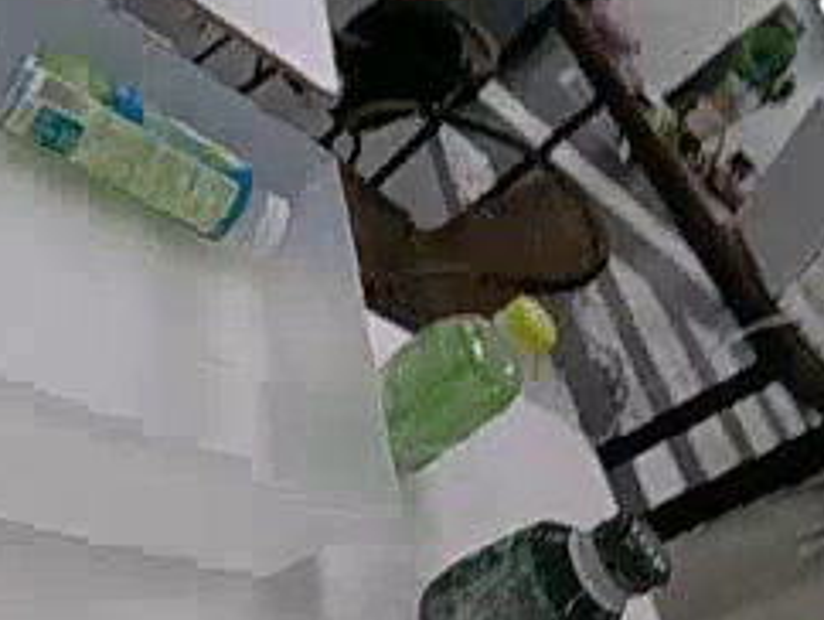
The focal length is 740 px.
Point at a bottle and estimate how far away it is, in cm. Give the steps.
Pixel: (141, 161)
Opposite edges: (11, 76), (250, 208)
Size in the image = sqrt((250 - 11)^2 + (208 - 76)^2) = 273 px
Physical size: about 15.0 cm
Distance from the camera = focal length * physical size / size in the image = 740 * 15.0 / 273 = 40.7 cm
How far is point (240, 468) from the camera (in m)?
0.281
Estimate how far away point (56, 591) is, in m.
0.291
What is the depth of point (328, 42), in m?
1.211
